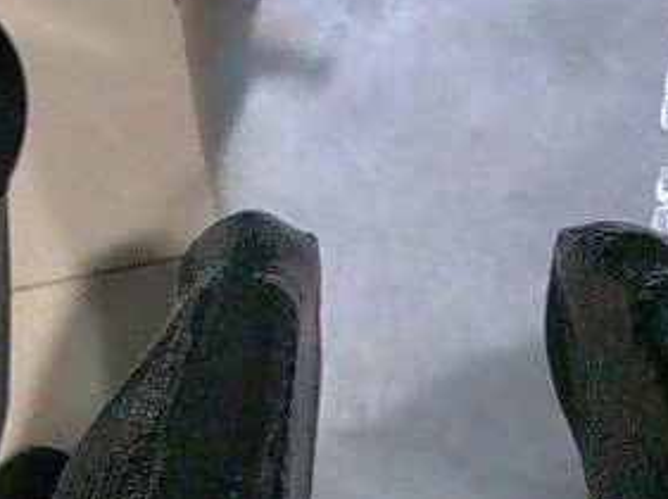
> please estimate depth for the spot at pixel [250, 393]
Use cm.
6.8 cm
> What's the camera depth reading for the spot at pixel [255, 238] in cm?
9.1 cm
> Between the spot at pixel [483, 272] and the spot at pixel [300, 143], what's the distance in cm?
8.5 cm
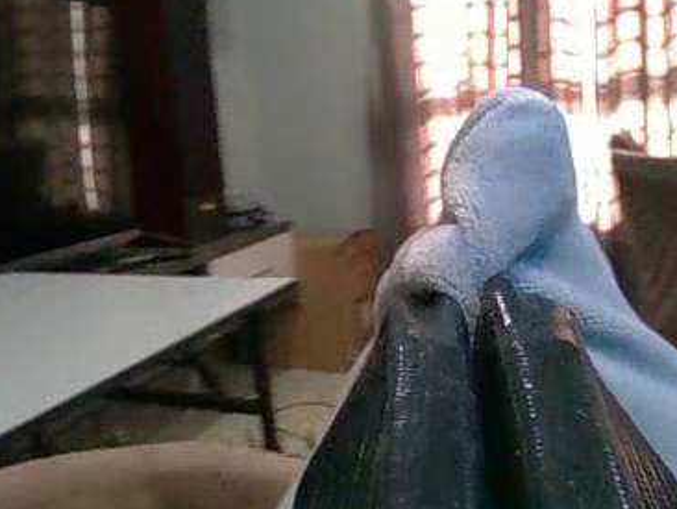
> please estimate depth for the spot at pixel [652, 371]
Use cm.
10.7 cm
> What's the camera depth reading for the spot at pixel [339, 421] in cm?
7.0 cm
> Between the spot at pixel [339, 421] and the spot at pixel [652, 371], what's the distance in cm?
5.9 cm
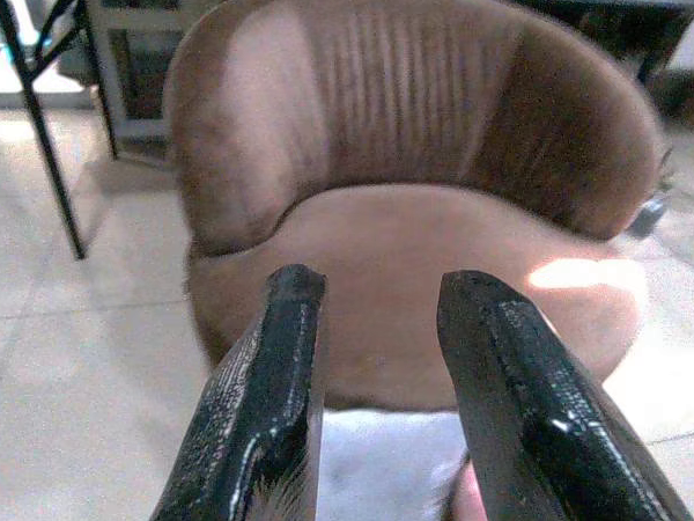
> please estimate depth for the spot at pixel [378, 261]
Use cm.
71.4 cm
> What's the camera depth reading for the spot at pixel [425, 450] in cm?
55.3 cm
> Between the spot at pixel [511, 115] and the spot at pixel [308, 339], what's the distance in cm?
94.3 cm
